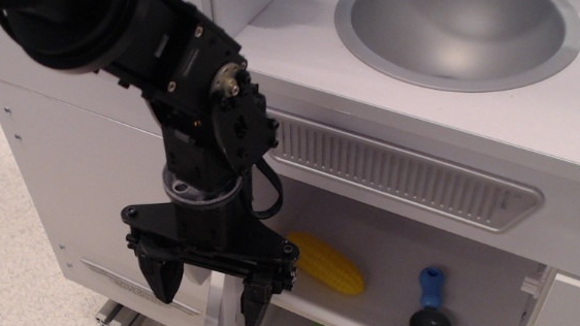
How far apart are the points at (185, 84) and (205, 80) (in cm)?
1.2
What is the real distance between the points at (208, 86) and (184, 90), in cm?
1.5
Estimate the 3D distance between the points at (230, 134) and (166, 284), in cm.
14.0
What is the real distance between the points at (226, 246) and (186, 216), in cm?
2.8
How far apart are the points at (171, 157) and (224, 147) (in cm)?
3.7
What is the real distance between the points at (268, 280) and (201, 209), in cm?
6.4
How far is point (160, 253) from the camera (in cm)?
35.7
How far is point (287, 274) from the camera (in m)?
0.347
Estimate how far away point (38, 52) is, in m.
0.186
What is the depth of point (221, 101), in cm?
25.1
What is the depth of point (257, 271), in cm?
34.5
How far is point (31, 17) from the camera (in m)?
0.168
